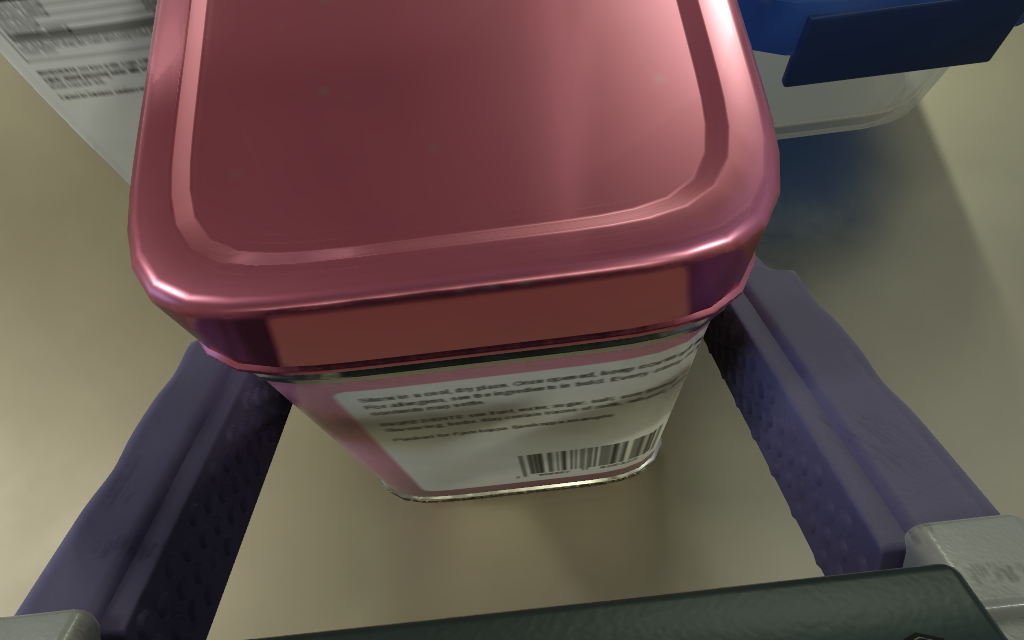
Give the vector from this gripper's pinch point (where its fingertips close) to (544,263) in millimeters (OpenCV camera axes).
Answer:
(8, 8, -91)

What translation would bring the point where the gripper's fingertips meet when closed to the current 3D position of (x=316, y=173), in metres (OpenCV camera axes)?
(-0.018, -0.003, -0.083)

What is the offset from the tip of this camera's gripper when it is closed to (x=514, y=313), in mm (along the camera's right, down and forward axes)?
(5, 14, -85)

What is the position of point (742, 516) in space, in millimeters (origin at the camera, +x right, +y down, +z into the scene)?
(56, 48, 176)

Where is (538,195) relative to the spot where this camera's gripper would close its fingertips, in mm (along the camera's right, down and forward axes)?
(8, 0, -86)

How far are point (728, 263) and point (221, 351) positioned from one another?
6.2 cm

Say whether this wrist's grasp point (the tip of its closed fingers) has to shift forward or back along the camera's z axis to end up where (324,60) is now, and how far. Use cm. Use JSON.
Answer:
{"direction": "back", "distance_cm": 7.6}

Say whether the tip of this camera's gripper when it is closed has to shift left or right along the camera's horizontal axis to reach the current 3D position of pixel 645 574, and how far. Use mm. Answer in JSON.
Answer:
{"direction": "right", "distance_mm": 36}

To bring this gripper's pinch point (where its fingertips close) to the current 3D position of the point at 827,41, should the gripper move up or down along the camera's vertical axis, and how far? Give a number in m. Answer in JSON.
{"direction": "up", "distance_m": 0.049}

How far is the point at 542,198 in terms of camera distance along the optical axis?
81 mm

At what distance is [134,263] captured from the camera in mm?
81

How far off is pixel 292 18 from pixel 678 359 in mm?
73

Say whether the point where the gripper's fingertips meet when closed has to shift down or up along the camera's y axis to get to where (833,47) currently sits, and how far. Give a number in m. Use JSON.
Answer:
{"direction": "up", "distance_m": 0.048}

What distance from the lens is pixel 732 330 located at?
12.0cm

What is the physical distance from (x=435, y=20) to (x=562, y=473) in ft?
0.353

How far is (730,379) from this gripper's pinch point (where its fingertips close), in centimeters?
6.5

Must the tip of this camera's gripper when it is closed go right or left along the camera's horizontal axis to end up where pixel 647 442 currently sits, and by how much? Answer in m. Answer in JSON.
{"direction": "right", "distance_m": 0.034}

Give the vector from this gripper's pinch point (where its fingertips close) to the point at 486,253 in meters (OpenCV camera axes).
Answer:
(0.002, 0.007, -0.090)

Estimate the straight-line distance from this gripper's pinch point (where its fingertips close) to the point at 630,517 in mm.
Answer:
72

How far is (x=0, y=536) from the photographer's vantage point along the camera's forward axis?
7.39 inches
